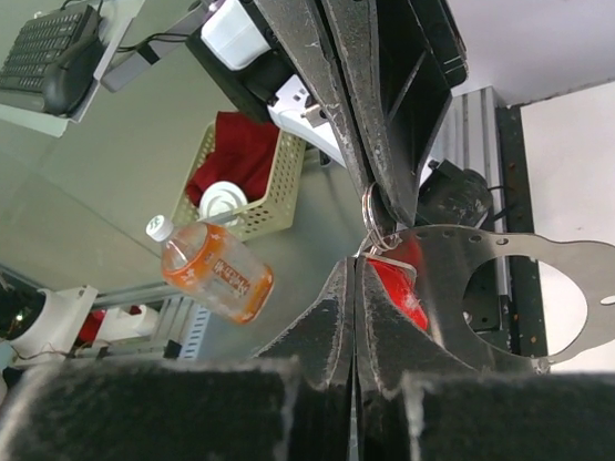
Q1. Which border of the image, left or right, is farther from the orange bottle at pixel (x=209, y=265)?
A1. Right.

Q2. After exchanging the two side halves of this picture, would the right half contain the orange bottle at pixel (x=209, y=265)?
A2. Yes.

